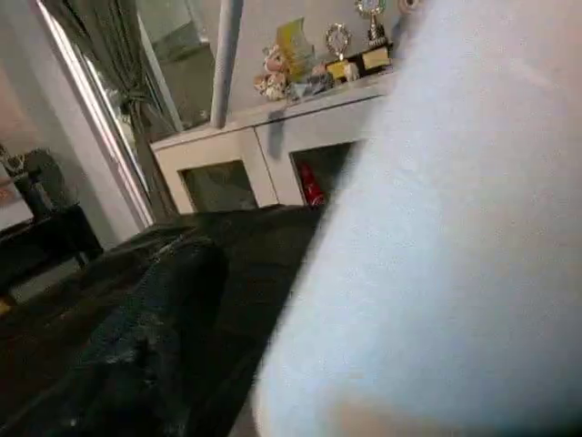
> Work out how far the surface at (323, 190) is from the surface at (225, 128). Give it in millimetres. A rough figure will do. Digits only.
222
> Range to the surface at (225, 128)? Give it in millimetres. A rough figure will do. Digits only.
687
> How far off is the surface at (323, 190) from whoever took this picture? Give it in millimetres. A rough figure will do. Digits only.
664
